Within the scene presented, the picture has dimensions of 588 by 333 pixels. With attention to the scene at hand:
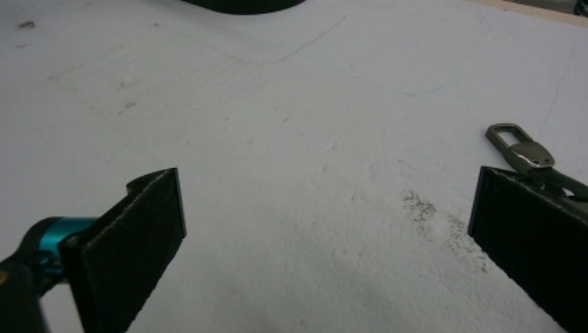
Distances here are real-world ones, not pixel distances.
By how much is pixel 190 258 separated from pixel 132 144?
102mm

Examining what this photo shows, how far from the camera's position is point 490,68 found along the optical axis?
0.250 m

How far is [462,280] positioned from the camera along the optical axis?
139mm

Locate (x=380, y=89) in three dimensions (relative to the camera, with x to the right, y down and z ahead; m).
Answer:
(0.069, -0.061, 0.237)

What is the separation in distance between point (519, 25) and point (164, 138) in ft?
1.139

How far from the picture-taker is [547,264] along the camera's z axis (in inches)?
2.59

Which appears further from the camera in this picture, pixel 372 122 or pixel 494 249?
pixel 372 122

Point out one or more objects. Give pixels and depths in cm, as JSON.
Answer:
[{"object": "clip", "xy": [520, 147], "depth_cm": 18.2}]

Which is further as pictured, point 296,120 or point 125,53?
point 125,53

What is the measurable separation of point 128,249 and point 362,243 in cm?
11.5

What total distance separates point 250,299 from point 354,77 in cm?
19.0

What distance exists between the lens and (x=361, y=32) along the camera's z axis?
0.300 meters

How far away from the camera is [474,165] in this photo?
7.23 inches

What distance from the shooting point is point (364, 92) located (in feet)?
0.773

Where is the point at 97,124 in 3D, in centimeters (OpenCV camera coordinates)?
(-14.6, -3.2, 22.4)

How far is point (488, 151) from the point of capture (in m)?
0.190

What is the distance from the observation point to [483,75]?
24.4 cm

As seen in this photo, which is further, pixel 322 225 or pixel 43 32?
pixel 43 32
